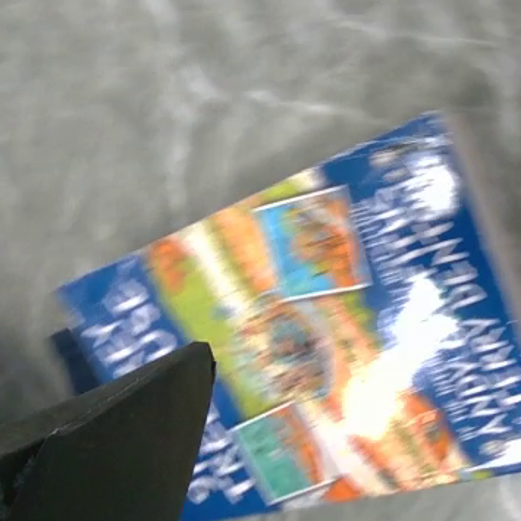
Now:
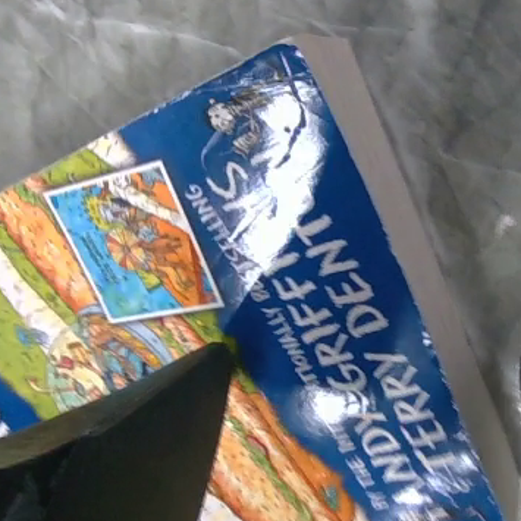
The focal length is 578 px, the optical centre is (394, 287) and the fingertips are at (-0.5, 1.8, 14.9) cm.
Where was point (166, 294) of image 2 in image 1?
[327, 278]
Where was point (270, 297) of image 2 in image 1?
[402, 279]
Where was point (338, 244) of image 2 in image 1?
[456, 241]
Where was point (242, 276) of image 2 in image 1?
[383, 265]
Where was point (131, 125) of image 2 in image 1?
[326, 163]
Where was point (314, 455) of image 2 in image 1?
[420, 398]
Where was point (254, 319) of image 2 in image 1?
[388, 295]
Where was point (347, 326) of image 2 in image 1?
[455, 299]
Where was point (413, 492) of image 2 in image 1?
[493, 425]
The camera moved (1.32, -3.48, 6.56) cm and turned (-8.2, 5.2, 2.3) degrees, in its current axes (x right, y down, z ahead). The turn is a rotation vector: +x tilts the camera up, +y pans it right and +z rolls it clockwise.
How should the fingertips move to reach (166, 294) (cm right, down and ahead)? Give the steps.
Match in image 1: (327, 278)
Lens distortion: small
Corrected for the turn = (327, 278) rotated by (8.2, -5.2, -2.3) degrees = (270, 198)
Shift in x = 270 − 166 = 104 px
Pixels from centre = 270 − 394 = -124 px
Depth = (focal length × move right − pixels from centre × move ahead) / shift = (578 × 1.32 − (-124) × 6.56) / 104 = (762.96 − (-813.44)) / 104 = 1576.4 / 104 = 15.2 cm
Right of the camera = (x − centre x) × depth / focal length = (166 − 394) × 15.2 / 578 = -6.0 cm
Down from the camera = (y − centre y) × depth / focal length = (294 − 287) × 15.2 / 578 = 0.2 cm
From the fingertips = (right, down, depth) − fingertips = (-6.0, 0.2, 15.2) − (-0.5, 1.8, 14.9) = (-5.5, -1.6, 0.3) cm
Would closing now pinch that exact spot? no
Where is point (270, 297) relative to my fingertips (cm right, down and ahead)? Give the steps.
Match in image 1: (402, 279)
Lens distortion: small
Corrected for the turn = (402, 279) rotated by (8.2, -5.2, -2.3) degrees = (347, 196)
Shift in y = 196 − 297 = -101 px
Pixels from centre = 196 − 287 = -91 px
Depth = (focal length × move down − pixels from centre × move ahead) / shift = (578 × (-3.48) − (-91) × 6.56) / (-101) = (-2011.44 − (-596.96)) / (-101) = -1414.48 / (-101) = 14.0 cm
Right of the camera = (x − centre x) × depth / focal length = (270 − 394) × 14.0 / 578 = -3.0 cm
Down from the camera = (y − centre y) × depth / focal length = (297 − 287) × 14.0 / 578 = 0.2 cm
From the fingertips = (right, down, depth) − fingertips = (-3.0, 0.2, 14.0) − (-0.5, 1.8, 14.9) = (-2.5, -1.6, -0.9) cm
Would closing now pinch that exact spot? maybe
